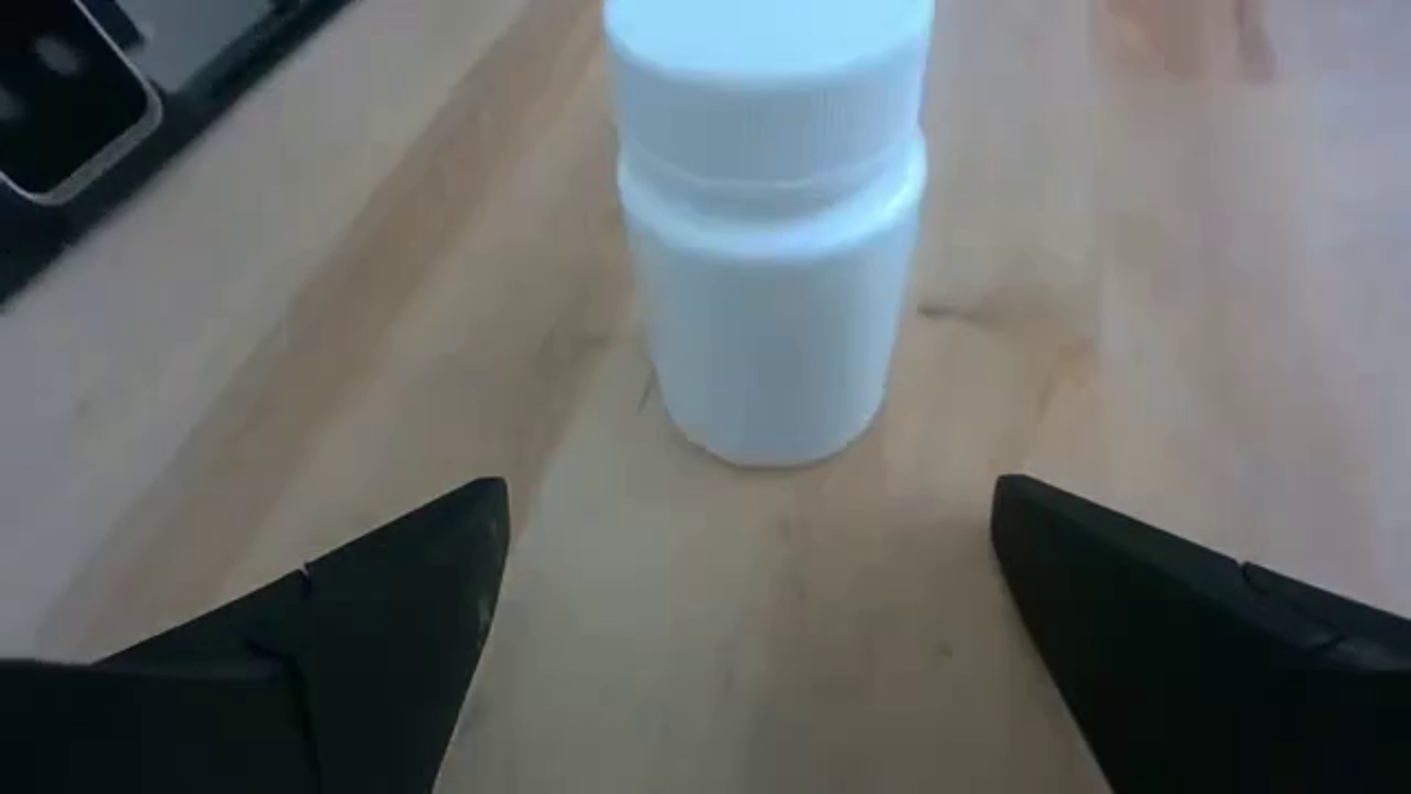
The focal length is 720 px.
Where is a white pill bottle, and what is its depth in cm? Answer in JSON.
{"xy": [766, 87], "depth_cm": 6.7}
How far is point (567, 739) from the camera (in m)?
0.099
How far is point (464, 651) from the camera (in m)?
0.090
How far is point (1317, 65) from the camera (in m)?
0.175
